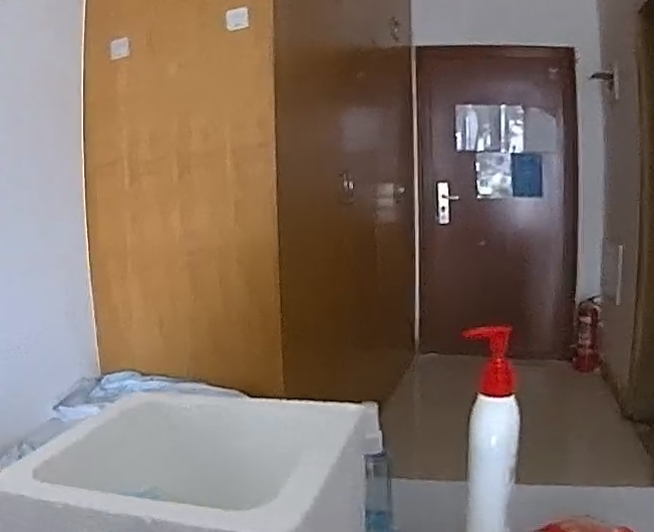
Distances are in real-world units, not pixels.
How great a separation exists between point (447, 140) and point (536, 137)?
1.818 ft

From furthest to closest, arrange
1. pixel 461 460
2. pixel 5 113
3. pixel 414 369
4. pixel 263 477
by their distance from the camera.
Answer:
pixel 414 369
pixel 461 460
pixel 5 113
pixel 263 477

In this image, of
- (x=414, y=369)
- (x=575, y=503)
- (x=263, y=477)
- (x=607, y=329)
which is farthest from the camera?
(x=414, y=369)

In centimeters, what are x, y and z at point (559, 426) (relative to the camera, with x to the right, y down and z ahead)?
(107.3, 71.1, 262.1)

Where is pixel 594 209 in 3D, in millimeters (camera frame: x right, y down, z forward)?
(1647, -399, 3577)

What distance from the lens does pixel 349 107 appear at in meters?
2.23

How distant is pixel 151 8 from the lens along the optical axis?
1543 millimetres

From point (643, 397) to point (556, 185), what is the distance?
1529mm

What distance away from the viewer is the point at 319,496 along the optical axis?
27.3 cm

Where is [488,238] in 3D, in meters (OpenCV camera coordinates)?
(1.008, -0.190, 3.771)

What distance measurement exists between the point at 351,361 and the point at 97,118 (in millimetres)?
1252

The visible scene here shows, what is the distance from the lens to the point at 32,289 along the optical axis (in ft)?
4.73

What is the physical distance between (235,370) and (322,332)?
15.21 inches

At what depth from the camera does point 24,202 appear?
141.2 cm

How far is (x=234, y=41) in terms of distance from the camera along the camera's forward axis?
149.6 centimetres

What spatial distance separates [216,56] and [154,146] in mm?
286

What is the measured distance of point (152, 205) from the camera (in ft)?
5.27

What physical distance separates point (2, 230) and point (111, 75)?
21.15 inches

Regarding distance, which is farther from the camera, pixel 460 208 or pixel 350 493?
pixel 460 208

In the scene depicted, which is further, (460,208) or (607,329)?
(460,208)

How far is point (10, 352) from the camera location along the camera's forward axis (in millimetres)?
1349

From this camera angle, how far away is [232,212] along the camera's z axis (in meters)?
1.55

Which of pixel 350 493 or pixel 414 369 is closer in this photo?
pixel 350 493
